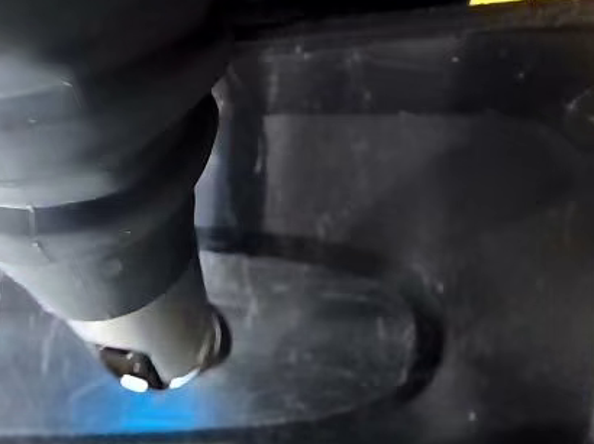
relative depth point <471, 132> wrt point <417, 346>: -1.0 in
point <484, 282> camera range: 6.2 in
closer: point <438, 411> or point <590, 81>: point <590, 81>
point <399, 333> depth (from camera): 6.4 in
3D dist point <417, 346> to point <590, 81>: 3.9 in
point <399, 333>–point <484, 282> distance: 1.3 in
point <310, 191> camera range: 5.6 in
